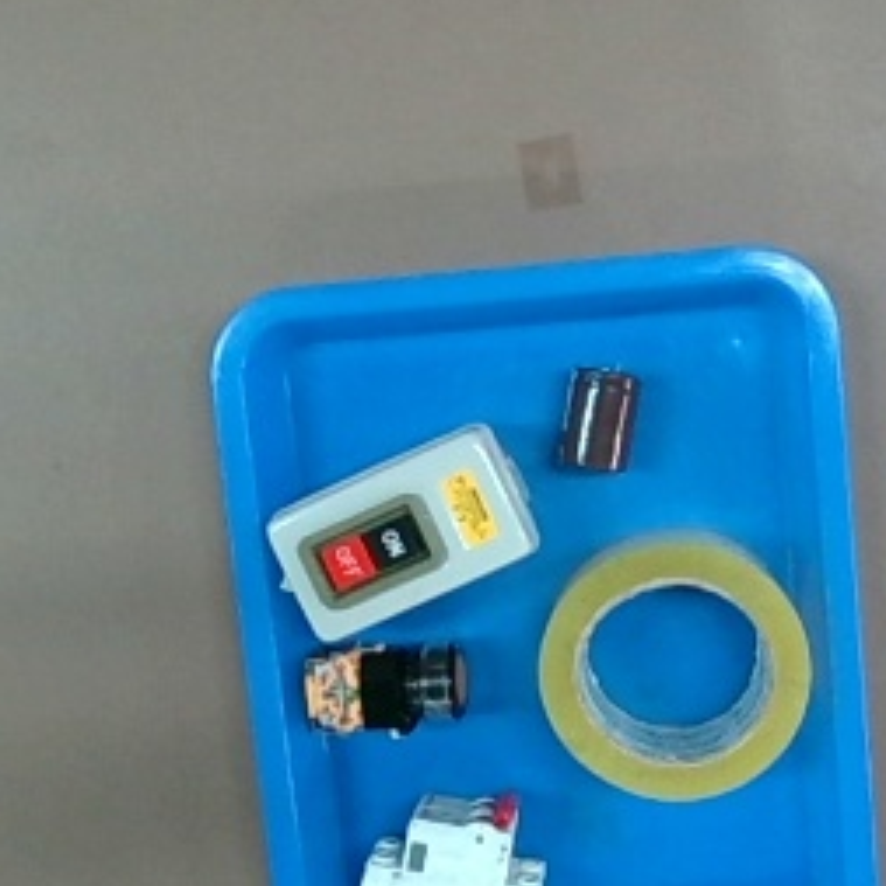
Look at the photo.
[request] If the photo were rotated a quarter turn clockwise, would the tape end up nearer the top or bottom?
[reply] bottom
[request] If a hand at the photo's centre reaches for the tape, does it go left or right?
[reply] right
